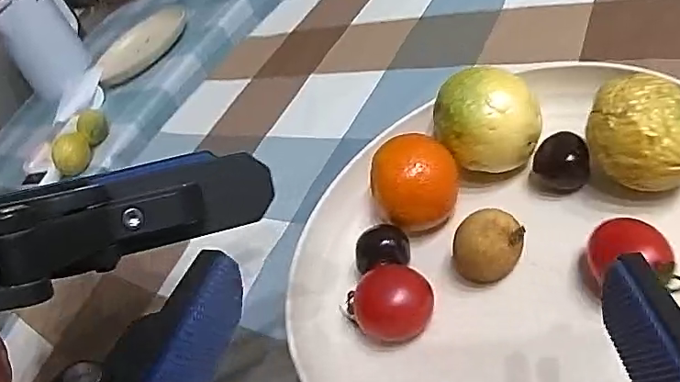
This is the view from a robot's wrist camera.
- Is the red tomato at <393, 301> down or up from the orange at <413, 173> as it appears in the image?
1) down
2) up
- 1
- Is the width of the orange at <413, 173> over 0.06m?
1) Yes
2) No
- 2
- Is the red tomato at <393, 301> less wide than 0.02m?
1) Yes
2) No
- 2
